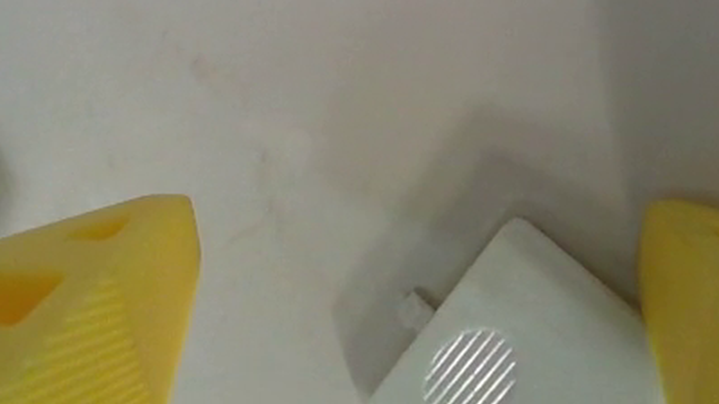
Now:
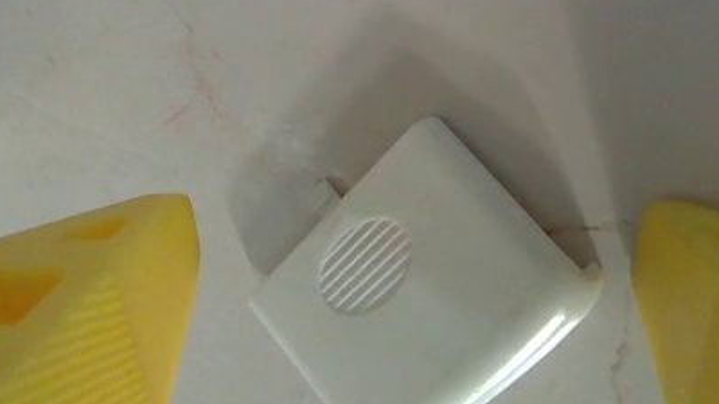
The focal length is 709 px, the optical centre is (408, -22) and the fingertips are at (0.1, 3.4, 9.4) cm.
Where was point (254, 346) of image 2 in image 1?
out of view
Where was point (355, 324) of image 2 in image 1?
out of view
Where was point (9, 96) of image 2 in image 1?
[61, 189]
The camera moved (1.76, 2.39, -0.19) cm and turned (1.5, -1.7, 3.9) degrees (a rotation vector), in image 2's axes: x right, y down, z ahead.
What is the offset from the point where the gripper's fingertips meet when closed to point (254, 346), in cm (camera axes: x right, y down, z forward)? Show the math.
In image 1: out of view, so can't triangulate
Depth by eye: about 12.0 cm
Right of the camera = (x - centre x) * depth / focal length = (254 - 408) * 12.0 / 709 = -2.6 cm
Down from the camera = (y - centre y) * depth / focal length = (346 - (-22)) * 12.0 / 709 = 6.2 cm
From the fingertips = (right, down, depth) - fingertips = (-2.6, 6.2, 12.0) - (0.1, 3.4, 9.4) = (-2.7, 2.8, 2.6) cm
Would closing now pinch that exact spot? no
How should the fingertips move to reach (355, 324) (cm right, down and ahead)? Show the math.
In image 1: out of view, so can't triangulate
Depth by eye: about 10.4 cm
Right of the camera = (x - centre x) * depth / focal length = (355 - 408) * 10.4 / 709 = -0.8 cm
Down from the camera = (y - centre y) * depth / focal length = (324 - (-22)) * 10.4 / 709 = 5.1 cm
From the fingertips = (right, down, depth) - fingertips = (-0.8, 5.1, 10.4) - (0.1, 3.4, 9.4) = (-0.9, 1.7, 1.0) cm
Would closing now pinch that exact spot? no
